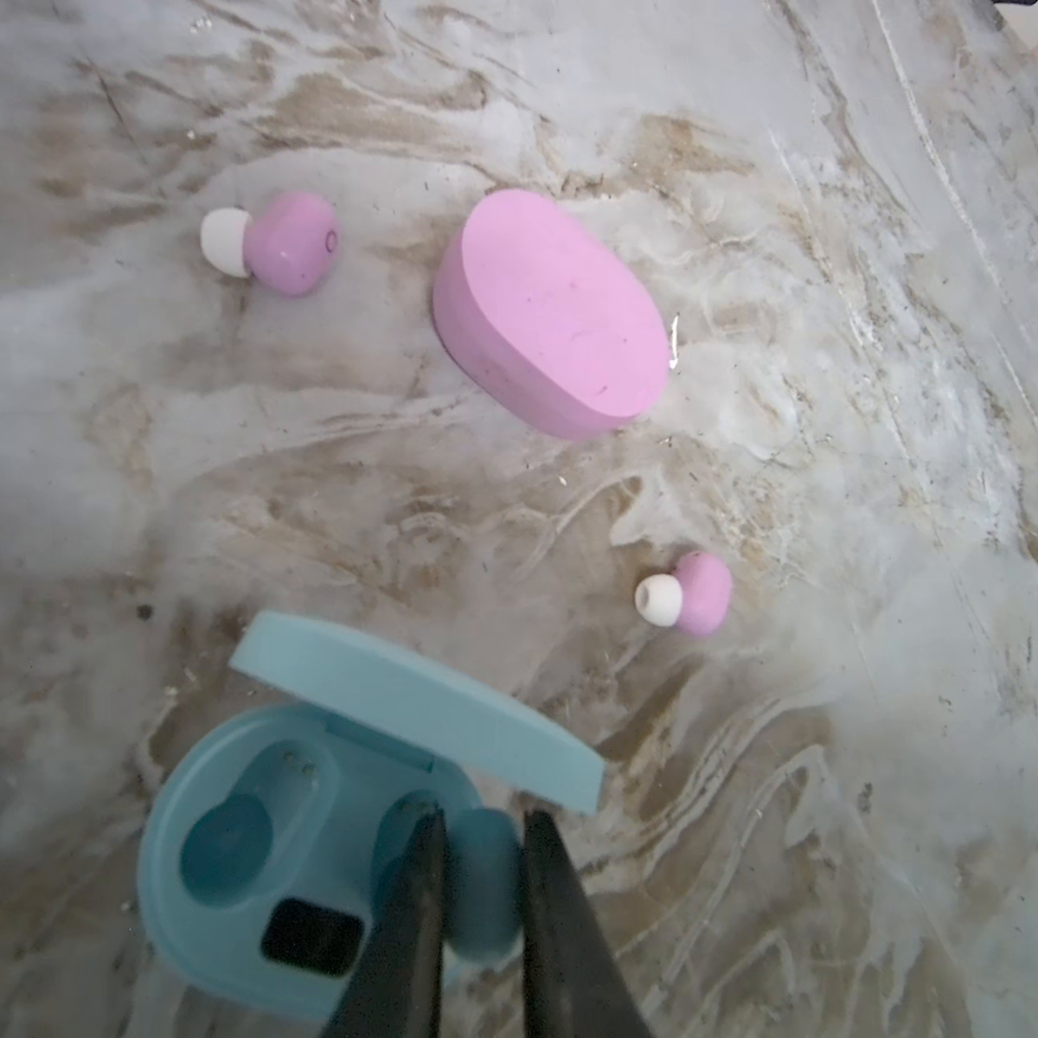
Quick check: is the pink case located at 547,318 less than 1 in wide? (Y/N)
N
To reach the pink case located at 547,318, which way would the blue charging case located at 293,802 need to slide across the image, right or left?
right
relative to the pink case located at 547,318, is the blue charging case located at 293,802 down or up in the photo
down
